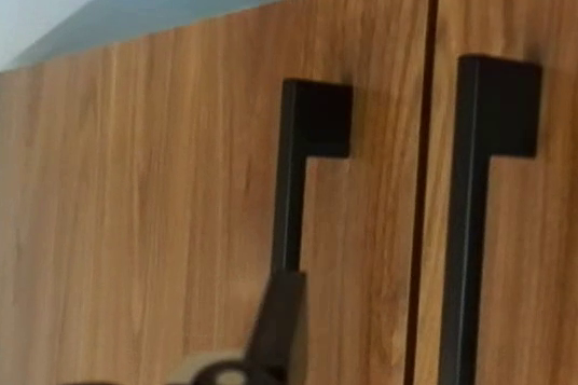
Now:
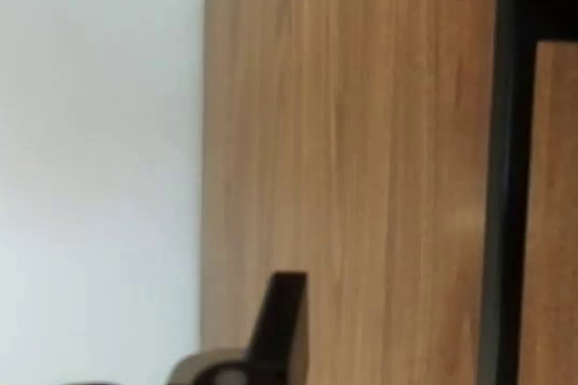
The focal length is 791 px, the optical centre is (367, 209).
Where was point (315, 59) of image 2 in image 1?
[120, 145]
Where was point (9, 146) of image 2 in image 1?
out of view
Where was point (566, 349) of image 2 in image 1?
[325, 369]
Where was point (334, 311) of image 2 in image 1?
[133, 360]
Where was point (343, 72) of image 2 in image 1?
[147, 159]
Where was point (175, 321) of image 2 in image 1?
out of view
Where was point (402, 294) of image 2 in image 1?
[198, 340]
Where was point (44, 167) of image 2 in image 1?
out of view
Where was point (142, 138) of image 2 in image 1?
out of view
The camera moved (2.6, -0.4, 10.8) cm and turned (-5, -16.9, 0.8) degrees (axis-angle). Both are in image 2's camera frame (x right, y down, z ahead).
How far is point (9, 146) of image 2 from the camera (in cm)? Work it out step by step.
Match in image 1: out of view, so can't triangulate
Estimated depth ≈ 70.7 cm
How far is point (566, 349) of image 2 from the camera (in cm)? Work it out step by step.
Match in image 1: (325, 369)
Lens distortion: small
Without the rotation = (325, 369) rotated by (5, 16.9, -0.8) degrees = (563, 300)
Parallax in y = 300 - 349 = -49 px
Pixels from centre = 300 - 209 = 91 px
Depth = (focal length · move down - pixels from centre · move ahead) / parallax = (791 · (-0.4) - 91 · 10.8) / (-49) = (-316.4 - 982.8) / (-49) = -1299.2 / (-49) = 26.5 cm
